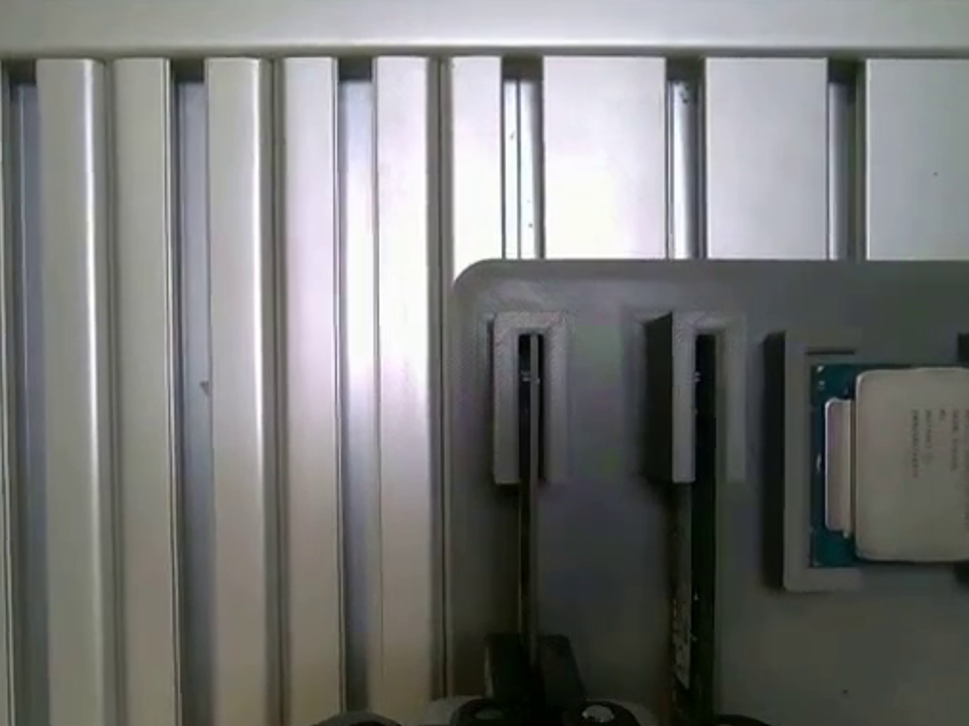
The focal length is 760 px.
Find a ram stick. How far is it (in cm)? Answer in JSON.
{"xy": [527, 514], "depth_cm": 16.2}
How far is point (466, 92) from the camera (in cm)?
18.1
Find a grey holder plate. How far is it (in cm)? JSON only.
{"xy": [604, 571], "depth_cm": 17.5}
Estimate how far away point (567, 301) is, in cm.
17.4
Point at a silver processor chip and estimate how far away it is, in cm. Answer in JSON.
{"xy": [931, 462], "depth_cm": 16.2}
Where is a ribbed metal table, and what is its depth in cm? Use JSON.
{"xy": [148, 437], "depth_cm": 18.1}
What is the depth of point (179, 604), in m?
0.18
